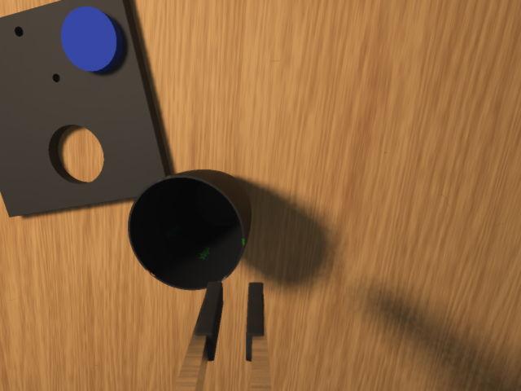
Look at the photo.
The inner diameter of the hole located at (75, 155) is 50 mm.
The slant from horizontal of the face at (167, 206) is 81 degrees.
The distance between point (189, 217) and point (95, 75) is 133 mm.
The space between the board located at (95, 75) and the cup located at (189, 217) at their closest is 16 mm.
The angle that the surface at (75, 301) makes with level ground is 0 degrees.
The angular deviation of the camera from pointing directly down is 15 degrees.
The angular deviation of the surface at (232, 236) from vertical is 12 degrees.
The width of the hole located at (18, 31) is 7 mm.
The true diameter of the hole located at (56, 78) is 7 mm.
